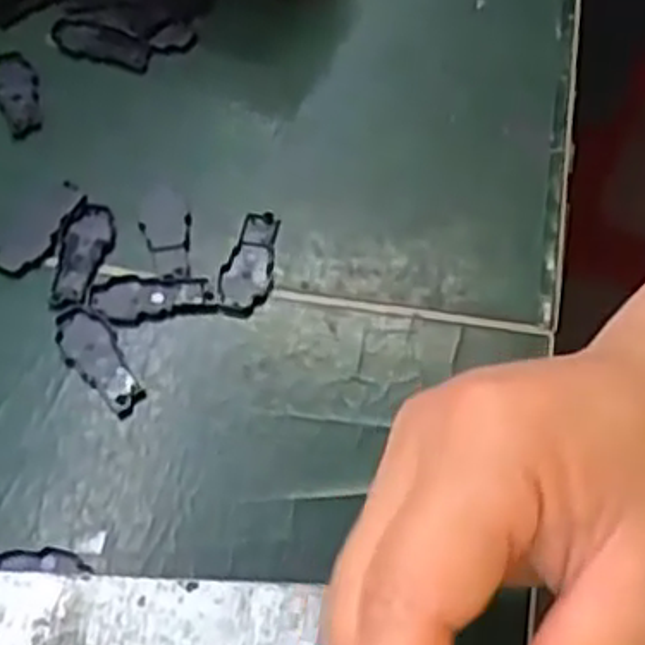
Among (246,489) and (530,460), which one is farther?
(246,489)

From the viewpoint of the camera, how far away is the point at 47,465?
30.9cm

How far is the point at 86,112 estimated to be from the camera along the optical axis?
1.250ft

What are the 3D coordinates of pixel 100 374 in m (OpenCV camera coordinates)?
(-0.067, 0.016, 0.323)

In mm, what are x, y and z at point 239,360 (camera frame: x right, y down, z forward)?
(-25, 12, 324)

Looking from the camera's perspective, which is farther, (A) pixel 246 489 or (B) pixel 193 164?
(B) pixel 193 164

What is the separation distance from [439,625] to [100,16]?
30.4cm

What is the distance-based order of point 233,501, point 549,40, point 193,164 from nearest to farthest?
1. point 233,501
2. point 193,164
3. point 549,40

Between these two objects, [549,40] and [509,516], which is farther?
[549,40]

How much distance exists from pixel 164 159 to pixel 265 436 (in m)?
0.114

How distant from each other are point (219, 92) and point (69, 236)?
81 mm

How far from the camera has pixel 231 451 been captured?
1.012 feet

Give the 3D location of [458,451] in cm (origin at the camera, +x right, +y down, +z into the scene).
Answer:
(2.5, 2.4, 19.2)

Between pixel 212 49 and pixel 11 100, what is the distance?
0.075 m

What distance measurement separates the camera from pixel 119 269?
34.4 cm

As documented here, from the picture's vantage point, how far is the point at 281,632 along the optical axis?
0.828 feet

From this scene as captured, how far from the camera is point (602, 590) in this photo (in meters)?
0.191

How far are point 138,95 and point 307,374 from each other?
0.440 feet

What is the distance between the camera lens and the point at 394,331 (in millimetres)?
326

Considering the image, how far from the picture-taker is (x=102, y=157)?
0.369 metres

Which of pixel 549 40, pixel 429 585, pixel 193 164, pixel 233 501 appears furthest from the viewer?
pixel 549 40

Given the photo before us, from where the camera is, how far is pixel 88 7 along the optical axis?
1.356 ft
